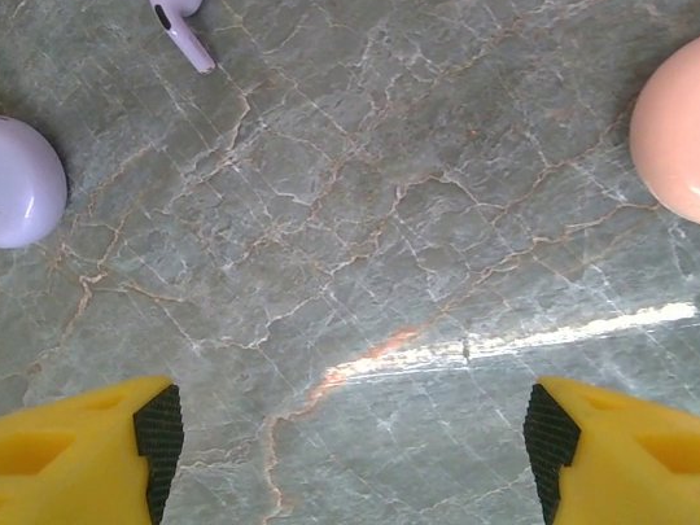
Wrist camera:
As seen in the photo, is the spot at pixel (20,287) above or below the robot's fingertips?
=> The spot at pixel (20,287) appears above the robot's fingertips in the photo.
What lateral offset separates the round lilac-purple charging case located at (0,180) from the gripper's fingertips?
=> It comes to 12.4cm to the left.
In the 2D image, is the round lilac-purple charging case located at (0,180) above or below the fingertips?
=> The round lilac-purple charging case located at (0,180) appears above the fingertips in the 2D image.
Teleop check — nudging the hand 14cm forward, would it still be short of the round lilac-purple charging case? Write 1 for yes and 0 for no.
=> 0
